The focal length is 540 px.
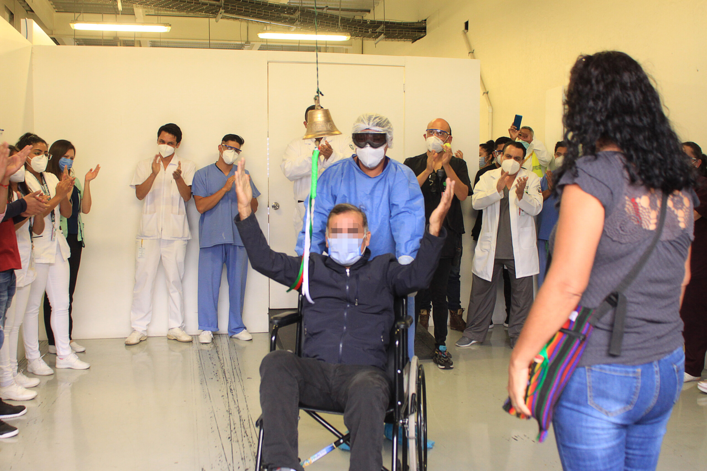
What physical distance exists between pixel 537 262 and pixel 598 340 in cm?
316

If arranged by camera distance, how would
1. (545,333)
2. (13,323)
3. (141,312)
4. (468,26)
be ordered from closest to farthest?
(545,333), (13,323), (141,312), (468,26)

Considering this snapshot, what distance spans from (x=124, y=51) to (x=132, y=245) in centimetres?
159

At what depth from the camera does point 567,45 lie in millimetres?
5371

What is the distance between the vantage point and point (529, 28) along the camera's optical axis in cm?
611

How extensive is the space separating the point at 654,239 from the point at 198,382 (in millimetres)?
2920

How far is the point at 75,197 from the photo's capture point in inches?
154

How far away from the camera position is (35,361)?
3445 mm

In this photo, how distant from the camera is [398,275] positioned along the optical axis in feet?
7.21

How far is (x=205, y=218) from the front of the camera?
435 cm

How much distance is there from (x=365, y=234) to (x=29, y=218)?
6.82 ft

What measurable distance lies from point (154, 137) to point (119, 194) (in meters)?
0.55

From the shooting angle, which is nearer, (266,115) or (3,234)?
(3,234)

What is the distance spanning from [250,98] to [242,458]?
3.07 meters

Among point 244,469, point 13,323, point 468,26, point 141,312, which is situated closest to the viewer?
point 244,469

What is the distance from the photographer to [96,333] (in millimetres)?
4414

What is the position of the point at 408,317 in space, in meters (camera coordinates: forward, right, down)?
(2.15, 0.22, 0.33)

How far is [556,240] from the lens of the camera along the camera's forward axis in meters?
1.18

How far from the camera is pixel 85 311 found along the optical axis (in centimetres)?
439

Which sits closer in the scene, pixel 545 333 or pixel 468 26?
pixel 545 333

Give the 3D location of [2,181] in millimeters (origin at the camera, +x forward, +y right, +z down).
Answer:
(2555, -1665, -257)

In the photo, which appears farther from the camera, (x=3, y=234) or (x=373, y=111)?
(x=373, y=111)

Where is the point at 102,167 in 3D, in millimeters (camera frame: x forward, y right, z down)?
(4395, -2044, -556)
